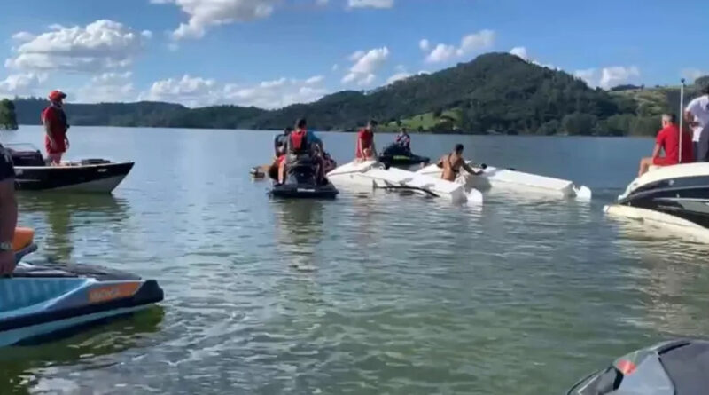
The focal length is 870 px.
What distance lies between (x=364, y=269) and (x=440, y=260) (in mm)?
1444

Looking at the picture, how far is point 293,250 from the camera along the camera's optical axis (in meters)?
13.8

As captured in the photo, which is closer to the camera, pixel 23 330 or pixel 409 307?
pixel 23 330

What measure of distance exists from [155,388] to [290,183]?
14852mm

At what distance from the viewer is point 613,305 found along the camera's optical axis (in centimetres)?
991

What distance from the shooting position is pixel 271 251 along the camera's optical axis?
44.7 feet

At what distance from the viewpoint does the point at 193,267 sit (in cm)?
1205

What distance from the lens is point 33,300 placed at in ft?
26.3

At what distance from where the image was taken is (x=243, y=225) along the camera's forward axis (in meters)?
16.9

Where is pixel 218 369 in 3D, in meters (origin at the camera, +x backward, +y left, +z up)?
(-7.45, 1.16, -1.46)

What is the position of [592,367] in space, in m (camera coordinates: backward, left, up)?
(-7.56, -2.06, -1.46)

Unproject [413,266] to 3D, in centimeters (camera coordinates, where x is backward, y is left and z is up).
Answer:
(-1237, -83, -98)

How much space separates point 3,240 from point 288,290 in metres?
4.40

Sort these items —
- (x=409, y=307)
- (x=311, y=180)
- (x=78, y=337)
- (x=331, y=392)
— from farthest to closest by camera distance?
(x=311, y=180), (x=409, y=307), (x=78, y=337), (x=331, y=392)

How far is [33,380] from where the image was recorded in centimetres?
710

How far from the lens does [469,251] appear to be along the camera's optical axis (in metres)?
13.9

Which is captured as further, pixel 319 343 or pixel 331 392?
pixel 319 343

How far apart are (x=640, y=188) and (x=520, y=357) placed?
35.3 feet

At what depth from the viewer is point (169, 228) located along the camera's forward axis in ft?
53.7

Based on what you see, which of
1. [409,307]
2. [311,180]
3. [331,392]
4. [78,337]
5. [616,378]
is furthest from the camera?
[311,180]

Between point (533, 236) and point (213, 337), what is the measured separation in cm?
888

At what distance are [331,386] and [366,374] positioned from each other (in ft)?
1.38

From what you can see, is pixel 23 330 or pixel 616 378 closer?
pixel 616 378
